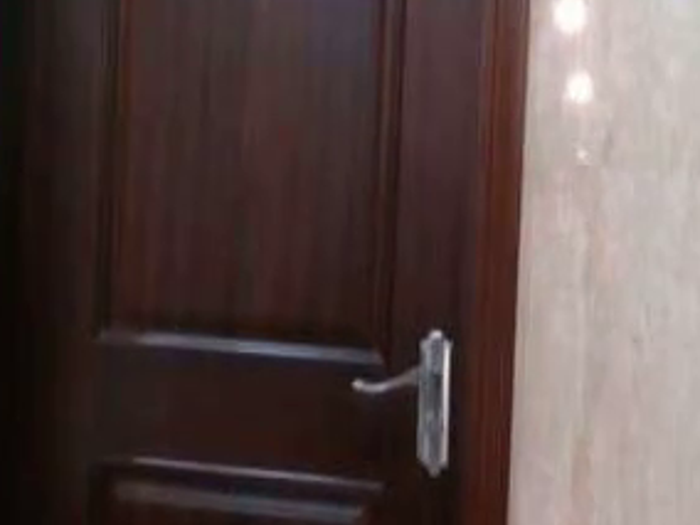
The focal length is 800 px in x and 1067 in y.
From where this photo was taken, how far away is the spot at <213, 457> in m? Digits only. 1.19
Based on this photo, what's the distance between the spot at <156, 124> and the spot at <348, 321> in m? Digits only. 0.35
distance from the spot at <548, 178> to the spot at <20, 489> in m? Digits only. 0.85
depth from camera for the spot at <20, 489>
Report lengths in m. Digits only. 1.26
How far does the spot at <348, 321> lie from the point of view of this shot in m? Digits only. 1.14
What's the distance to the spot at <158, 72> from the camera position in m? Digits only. 1.23
